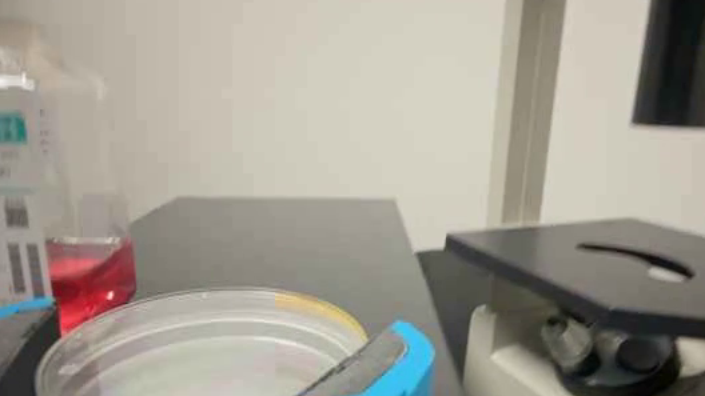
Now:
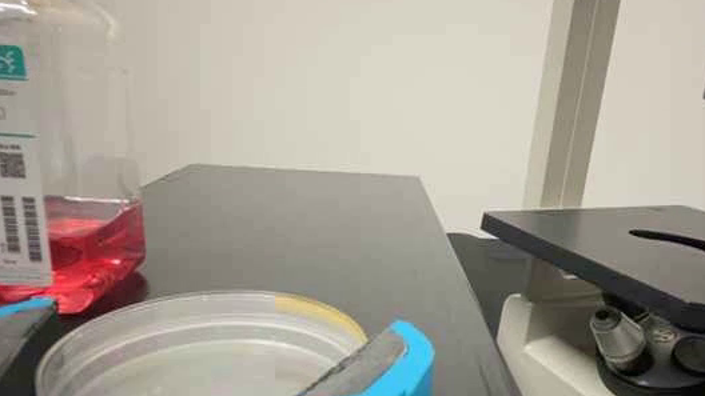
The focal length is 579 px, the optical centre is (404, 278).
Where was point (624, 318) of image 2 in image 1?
[570, 324]
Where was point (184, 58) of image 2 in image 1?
[167, 89]
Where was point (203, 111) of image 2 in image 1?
[187, 140]
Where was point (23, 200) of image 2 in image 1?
[27, 247]
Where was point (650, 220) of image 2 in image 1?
[599, 234]
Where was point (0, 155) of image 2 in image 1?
[7, 209]
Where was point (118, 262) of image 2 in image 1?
[112, 295]
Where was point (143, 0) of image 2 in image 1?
[125, 36]
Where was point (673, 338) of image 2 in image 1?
[618, 340]
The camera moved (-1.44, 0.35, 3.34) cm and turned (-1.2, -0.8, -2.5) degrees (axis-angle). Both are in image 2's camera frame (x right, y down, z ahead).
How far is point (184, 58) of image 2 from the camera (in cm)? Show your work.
Match in image 1: (167, 89)
Lens distortion: small
With the camera's turn undone = (167, 89) rotated by (1.2, 0.8, 2.5) degrees = (183, 67)
Parallax in y = 67 − 58 = 9 px, too small to triangulate
Estimated depth ≈ 98.7 cm
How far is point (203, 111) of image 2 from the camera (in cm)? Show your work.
Match in image 1: (187, 140)
Lens distortion: small
With the camera's turn undone = (187, 140) rotated by (1.2, 0.8, 2.5) degrees = (202, 119)
Parallax in y = 119 − 111 = 8 px, too small to triangulate
Estimated depth ≈ 101.6 cm
